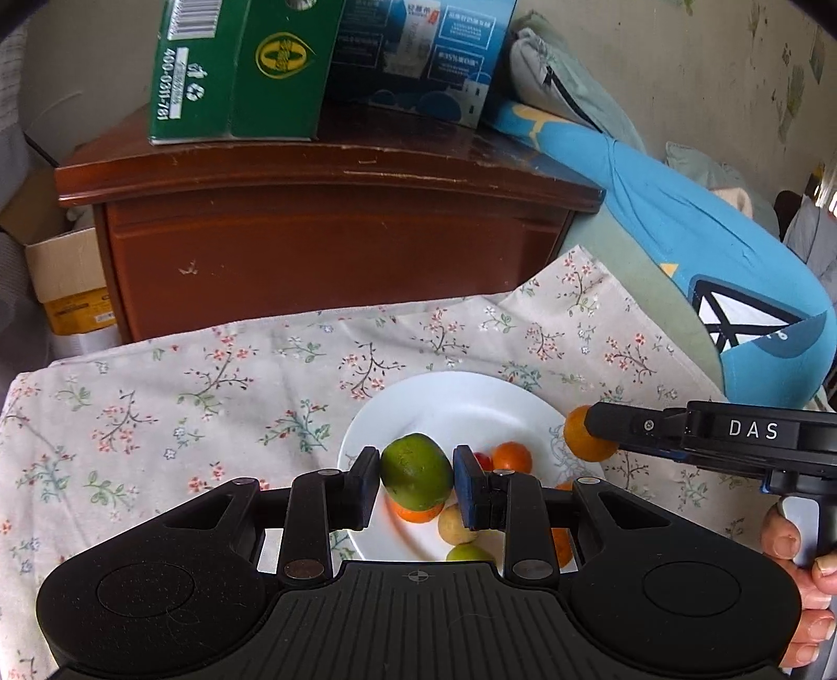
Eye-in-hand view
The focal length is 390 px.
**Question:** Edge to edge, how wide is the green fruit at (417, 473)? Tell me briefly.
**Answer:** Close to 2.6 centimetres.

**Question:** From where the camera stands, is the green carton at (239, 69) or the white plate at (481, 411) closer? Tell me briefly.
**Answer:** The green carton, by the look of it.

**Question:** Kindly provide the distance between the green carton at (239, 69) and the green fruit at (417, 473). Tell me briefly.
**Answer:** Just about 24.1 centimetres.

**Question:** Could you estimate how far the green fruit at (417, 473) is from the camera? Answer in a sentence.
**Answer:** The depth is 14.2 centimetres.

